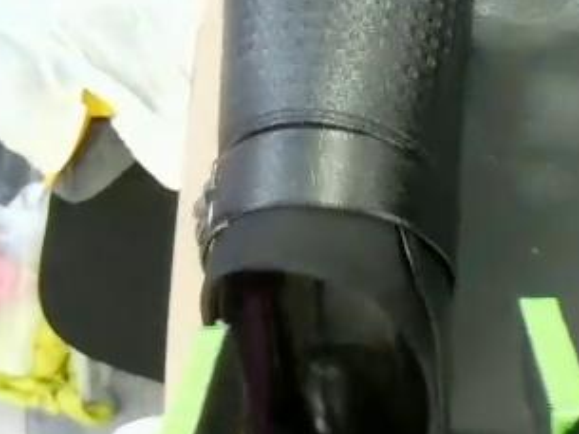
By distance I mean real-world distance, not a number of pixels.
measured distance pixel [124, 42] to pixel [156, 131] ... 6.3 in
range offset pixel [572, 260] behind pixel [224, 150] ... 1.7 in
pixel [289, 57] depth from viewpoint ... 7.2 in
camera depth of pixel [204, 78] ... 14.2 in
